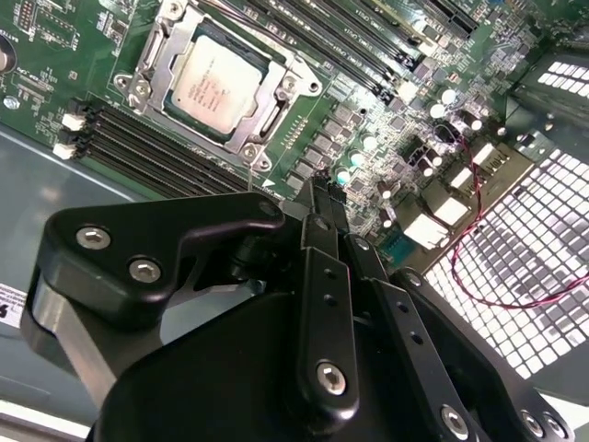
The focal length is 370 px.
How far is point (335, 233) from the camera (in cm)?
12.1
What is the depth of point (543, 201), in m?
0.18
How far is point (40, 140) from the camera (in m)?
0.23
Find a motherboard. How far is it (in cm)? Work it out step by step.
Location: (177, 97)
Endpoints: (20, 132), (505, 132)
Apparent size = 505 - 20 = 485 px
Actual size ~ 29.0 cm
Depth = focal length * actual size / apparent size = 370 * 29.0 / 485 = 22.1 cm
